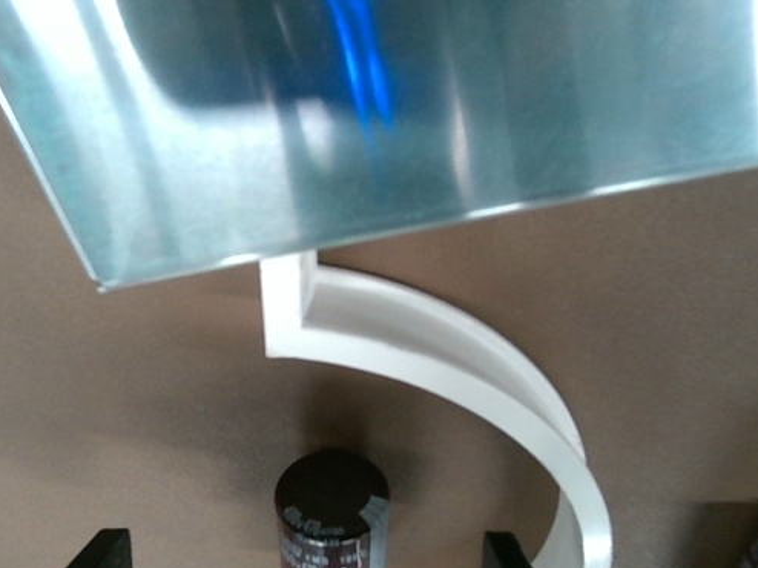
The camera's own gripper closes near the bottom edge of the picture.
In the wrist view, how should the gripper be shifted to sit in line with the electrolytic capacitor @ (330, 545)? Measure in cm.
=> 0.7 centimetres right; 1.3 centimetres up
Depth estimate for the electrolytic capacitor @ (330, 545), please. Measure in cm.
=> 14.5 centimetres
